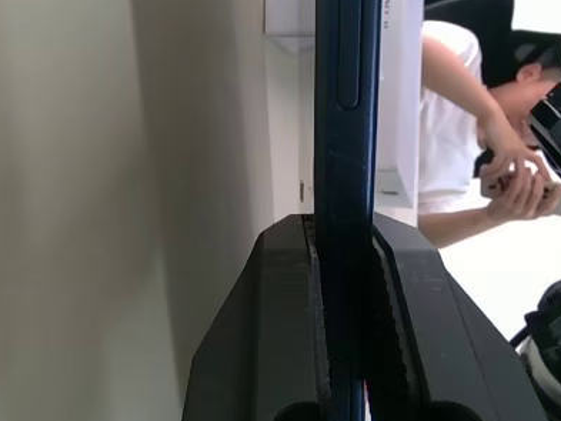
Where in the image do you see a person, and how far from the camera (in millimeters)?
[458, 130], 1178 millimeters

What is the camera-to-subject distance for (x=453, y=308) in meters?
0.07

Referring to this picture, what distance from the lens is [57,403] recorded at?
0.07m

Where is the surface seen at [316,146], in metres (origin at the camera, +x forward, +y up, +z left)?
(0.082, 0.009, -0.005)

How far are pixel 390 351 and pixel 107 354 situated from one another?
0.04 meters

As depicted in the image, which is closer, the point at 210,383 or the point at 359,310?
the point at 210,383

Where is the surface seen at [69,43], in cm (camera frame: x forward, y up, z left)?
(7.4, 2.2, 2.8)

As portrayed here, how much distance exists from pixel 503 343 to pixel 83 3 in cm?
7.0

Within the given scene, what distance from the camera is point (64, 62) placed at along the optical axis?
7.3 centimetres

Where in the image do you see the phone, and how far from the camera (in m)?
[349, 7], 0.076 m

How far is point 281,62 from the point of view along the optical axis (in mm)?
168

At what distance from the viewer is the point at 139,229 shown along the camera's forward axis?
92mm

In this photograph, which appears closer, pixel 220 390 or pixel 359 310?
pixel 220 390

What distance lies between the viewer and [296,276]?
75mm

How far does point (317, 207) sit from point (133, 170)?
30mm

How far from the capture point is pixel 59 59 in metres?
0.07

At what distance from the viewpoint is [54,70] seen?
71 millimetres
